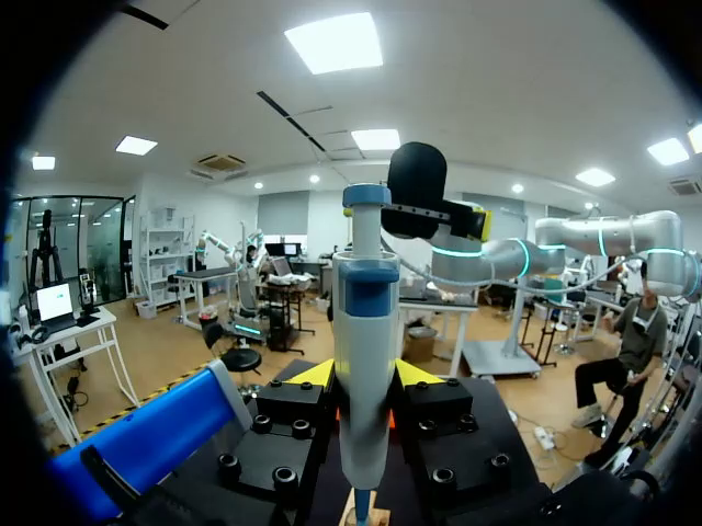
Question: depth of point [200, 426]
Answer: Approximately 0.5 feet.

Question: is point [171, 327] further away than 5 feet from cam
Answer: Yes

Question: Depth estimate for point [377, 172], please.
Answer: 13.1 feet.

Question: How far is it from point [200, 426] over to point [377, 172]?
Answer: My estimate is 14.3 feet.

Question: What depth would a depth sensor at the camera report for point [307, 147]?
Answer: I'd say 10.0 feet.

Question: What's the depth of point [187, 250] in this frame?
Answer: 12.4 feet from the camera.

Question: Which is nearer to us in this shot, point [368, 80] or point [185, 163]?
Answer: Point [368, 80] is nearer the lens.

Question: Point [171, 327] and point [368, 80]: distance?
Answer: My estimate is 12.5 feet.

